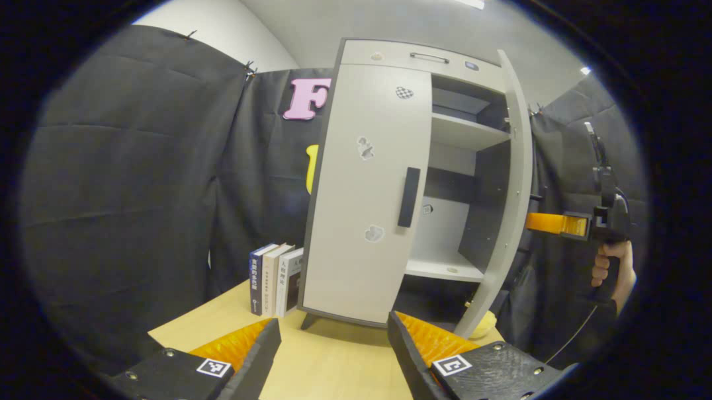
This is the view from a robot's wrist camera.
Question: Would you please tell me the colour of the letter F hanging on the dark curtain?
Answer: The letter F is pink.

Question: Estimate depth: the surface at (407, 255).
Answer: 0.550 m

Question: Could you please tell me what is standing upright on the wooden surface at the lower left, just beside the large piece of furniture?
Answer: Those are a few books standing upright.

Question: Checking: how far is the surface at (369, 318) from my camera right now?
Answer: 0.579 m

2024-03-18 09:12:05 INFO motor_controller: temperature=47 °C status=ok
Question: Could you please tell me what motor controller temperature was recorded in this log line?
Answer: The recorded motor controller temperature was 47 °C.

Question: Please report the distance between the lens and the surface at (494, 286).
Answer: 0.457 m

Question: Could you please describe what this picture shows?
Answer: A fisheye view shows a pale cabinet with one door open, standing on a light wooden surface beside a few books, with dark curtains behind it and gripper fingers in the foreground.

